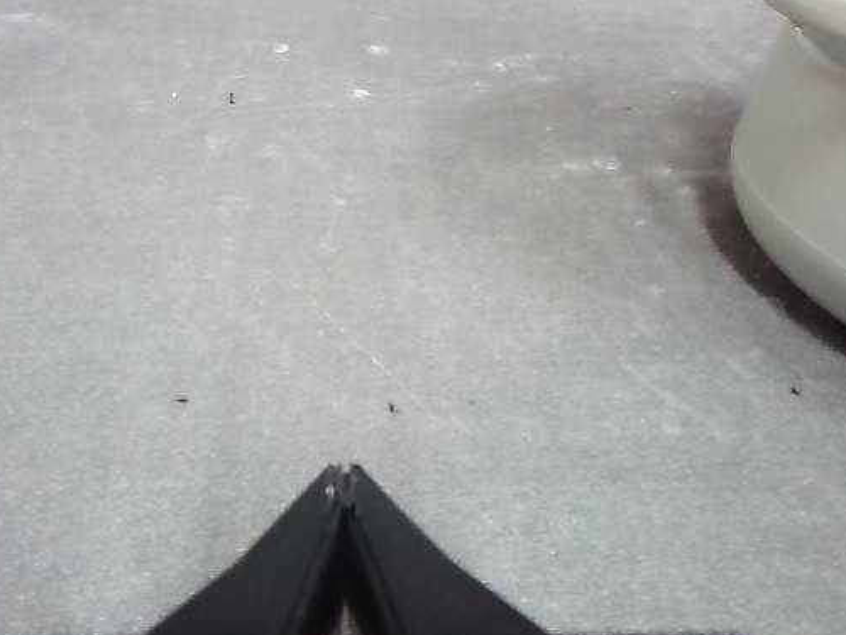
**Question:** In gripper-forward terms, how far away is the sage-green round cooker pot at pixel (x=813, y=151) from the tips?
**Answer:** 18.2 centimetres

**Question:** To center the sage-green round cooker pot at pixel (x=813, y=151) on the gripper's axis, what sideways and vertical motion is required?
**Answer:** right by 17.0 centimetres, then up by 3.6 centimetres

